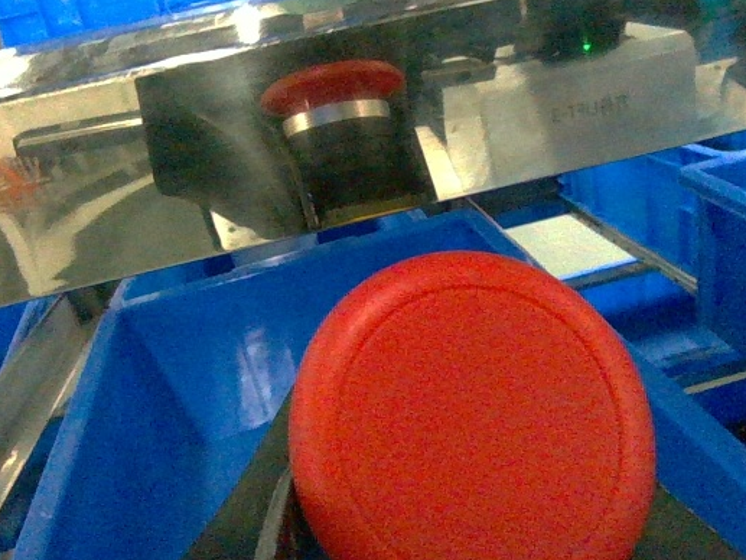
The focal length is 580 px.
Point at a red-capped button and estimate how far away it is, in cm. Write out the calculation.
Position in the image: (471, 420)
Edge pixels: (292, 410), (648, 410)
Apparent span = 648 - 292 = 356 px
Physical span: about 4.0 cm
Depth = focal length * physical span / apparent span = 580 * 4.0 / 356 = 6.5 cm
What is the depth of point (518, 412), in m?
0.064
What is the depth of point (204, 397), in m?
0.570
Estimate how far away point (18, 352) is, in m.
0.744
